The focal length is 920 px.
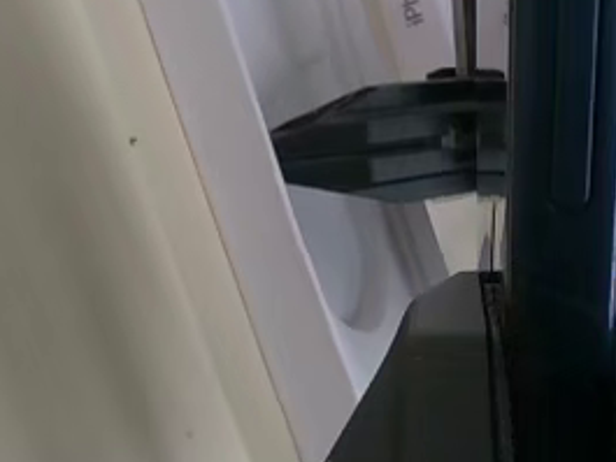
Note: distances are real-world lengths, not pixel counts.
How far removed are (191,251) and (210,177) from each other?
0.067 ft

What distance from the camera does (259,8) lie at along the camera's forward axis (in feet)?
0.95

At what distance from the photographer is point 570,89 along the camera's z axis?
67 mm

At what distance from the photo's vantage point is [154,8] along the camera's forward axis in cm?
22.9

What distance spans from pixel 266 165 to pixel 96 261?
2.11 inches

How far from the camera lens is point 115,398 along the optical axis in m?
0.19

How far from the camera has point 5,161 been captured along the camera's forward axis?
0.18 meters

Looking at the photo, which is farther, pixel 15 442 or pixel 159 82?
pixel 159 82

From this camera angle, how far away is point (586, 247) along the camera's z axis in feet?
0.23

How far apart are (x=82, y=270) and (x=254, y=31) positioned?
0.12m

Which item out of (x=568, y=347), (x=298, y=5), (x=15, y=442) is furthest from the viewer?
(x=298, y=5)

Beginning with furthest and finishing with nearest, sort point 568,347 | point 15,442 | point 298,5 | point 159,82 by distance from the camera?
point 298,5 > point 159,82 > point 15,442 > point 568,347

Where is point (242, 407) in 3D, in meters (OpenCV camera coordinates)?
(-0.015, 0.043, 0.228)

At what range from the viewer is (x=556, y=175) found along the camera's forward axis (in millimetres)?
69

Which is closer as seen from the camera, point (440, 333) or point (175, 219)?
point (440, 333)

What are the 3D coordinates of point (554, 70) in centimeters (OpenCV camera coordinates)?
(1.9, -1.2, 6.7)

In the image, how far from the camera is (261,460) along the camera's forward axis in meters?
0.23

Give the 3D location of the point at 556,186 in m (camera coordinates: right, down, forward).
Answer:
(0.019, -0.003, 0.069)

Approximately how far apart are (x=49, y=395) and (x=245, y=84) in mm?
91

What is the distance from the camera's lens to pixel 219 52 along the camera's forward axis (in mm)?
228

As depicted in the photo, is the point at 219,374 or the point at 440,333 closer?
the point at 440,333

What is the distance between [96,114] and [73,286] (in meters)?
0.04

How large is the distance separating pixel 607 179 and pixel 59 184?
0.459 ft
